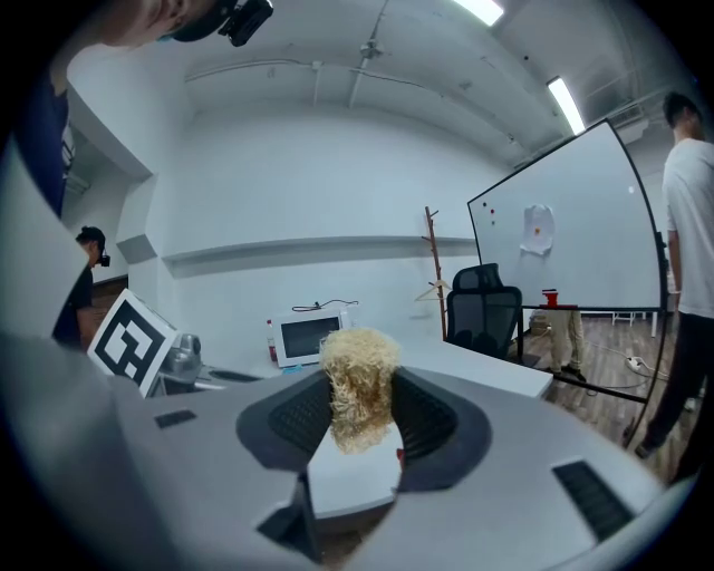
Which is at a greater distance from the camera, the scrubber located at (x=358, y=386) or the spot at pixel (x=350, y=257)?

The spot at pixel (x=350, y=257).

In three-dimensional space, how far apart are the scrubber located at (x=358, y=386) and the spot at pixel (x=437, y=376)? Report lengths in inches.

1.9 in.

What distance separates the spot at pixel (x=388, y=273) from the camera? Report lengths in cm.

139.0 cm.

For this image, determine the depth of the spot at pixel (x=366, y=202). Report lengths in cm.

124.2 cm.

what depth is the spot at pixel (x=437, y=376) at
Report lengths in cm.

8.0 cm.

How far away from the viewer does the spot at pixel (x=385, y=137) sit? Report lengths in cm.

137.1 cm.

